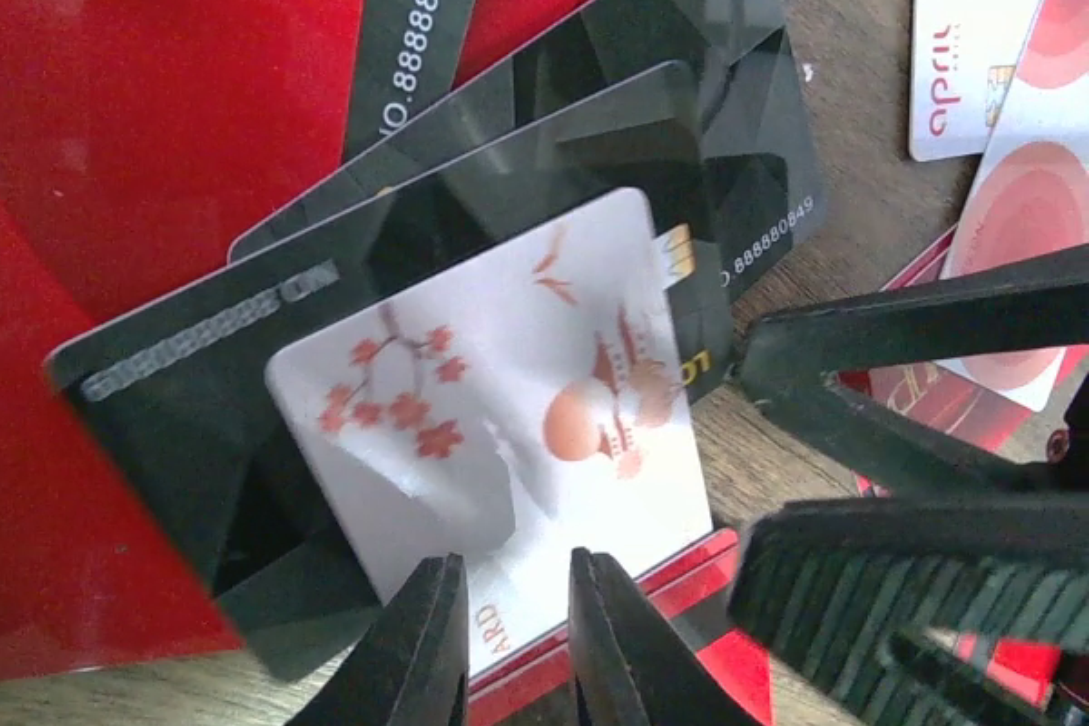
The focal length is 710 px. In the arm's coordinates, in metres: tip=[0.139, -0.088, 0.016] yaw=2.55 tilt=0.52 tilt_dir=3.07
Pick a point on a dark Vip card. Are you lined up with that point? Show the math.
Dark Vip card: at (703, 8)
Where the gripper would land: (492, 565)
Gap right in the image: about 0.031 m
Gap up in the image: about 0.078 m
Image right, in the arm's axes = (cos(yaw), sin(yaw)) = (cos(2.55), sin(2.55)) = (-0.830, 0.558)
Image up, in the arm's axes = (-sin(yaw), cos(yaw)) = (-0.558, -0.830)
Move = gap right * image right + gap up * image up = 0.031 * (-0.830, 0.558) + 0.078 * (-0.558, -0.830) = (-0.069, -0.047) m
Target = tip + move = (0.139, -0.088) + (-0.069, -0.047) = (0.070, -0.135) m
Length of the move = sqrt((-0.069)^2 + (-0.047)^2) = 0.083 m
Lined up (within 0.02 m)? 0.083 >= 0.02, so no
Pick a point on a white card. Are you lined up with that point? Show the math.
White card: at (1026, 211)
Where the gripper would land: (492, 565)
Gap right in the image: about 0.127 m
Gap up in the image: about 0.050 m
Image right, in the arm's axes = (cos(yaw), sin(yaw)) = (cos(2.55), sin(2.55)) = (-0.830, 0.558)
Image up, in the arm's axes = (-sin(yaw), cos(yaw)) = (-0.558, -0.830)
Move = gap right * image right + gap up * image up = 0.127 * (-0.830, 0.558) + 0.050 * (-0.558, -0.830) = (-0.133, 0.029) m
Target = tip + move = (0.139, -0.088) + (-0.133, 0.029) = (0.006, -0.059) m
Length of the move = sqrt((-0.133)^2 + 0.029^2) = 0.136 m
Lined up (within 0.02 m)? 0.136 >= 0.02, so no
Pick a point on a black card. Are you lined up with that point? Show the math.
Black card: at (167, 385)
Where the gripper would land: (492, 565)
Gap right in the image: about -0.040 m
Gap up in the image: about 0.033 m
Image right, in the arm's axes = (cos(yaw), sin(yaw)) = (cos(2.55), sin(2.55)) = (-0.830, 0.558)
Image up, in the arm's axes = (-sin(yaw), cos(yaw)) = (-0.558, -0.830)
Move = gap right * image right + gap up * image up = -0.040 * (-0.830, 0.558) + 0.033 * (-0.558, -0.830) = (0.015, -0.050) m
Target = tip + move = (0.139, -0.088) + (0.015, -0.050) = (0.154, -0.138) m
Length of the move = sqrt(0.015^2 + (-0.050)^2) = 0.052 m
Lined up (within 0.02 m)? 0.052 >= 0.02, so no
